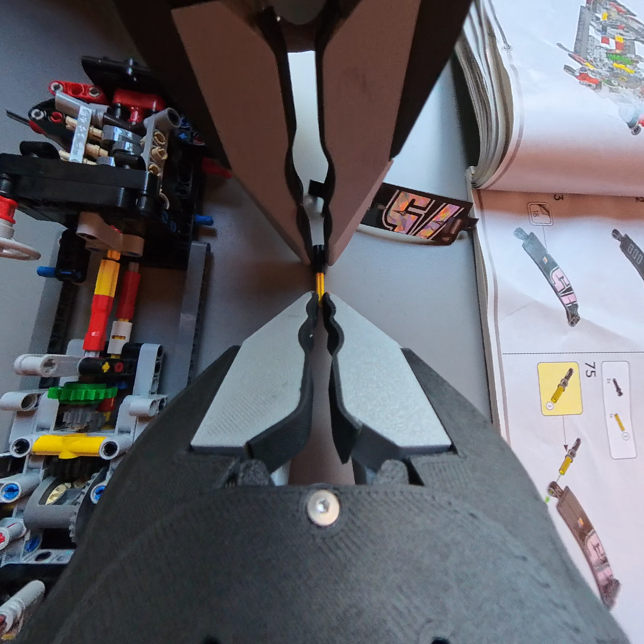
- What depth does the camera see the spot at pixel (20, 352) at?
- Looks like 13.4 cm.
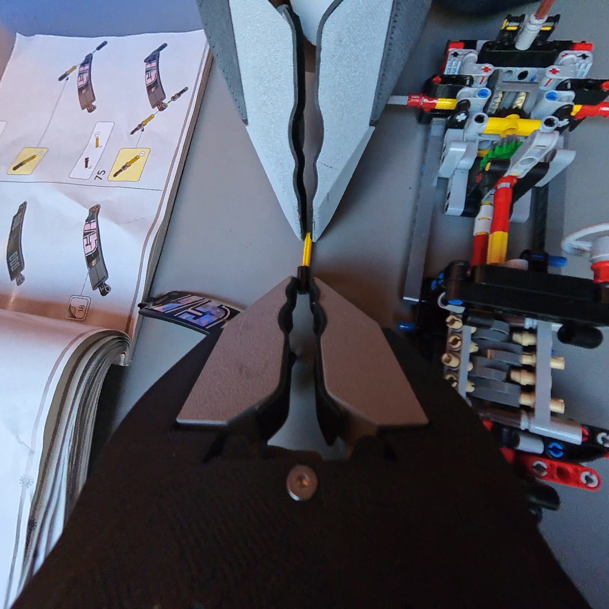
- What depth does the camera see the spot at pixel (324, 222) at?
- Looks like 14.7 cm.
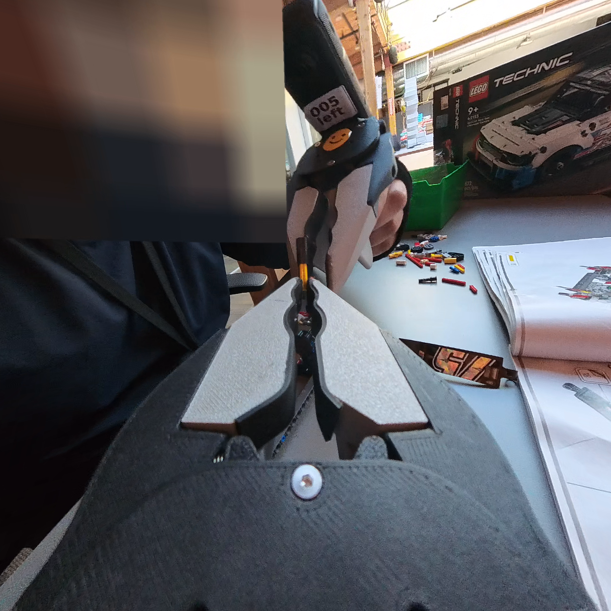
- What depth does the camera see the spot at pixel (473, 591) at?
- Looks like 3.8 cm.
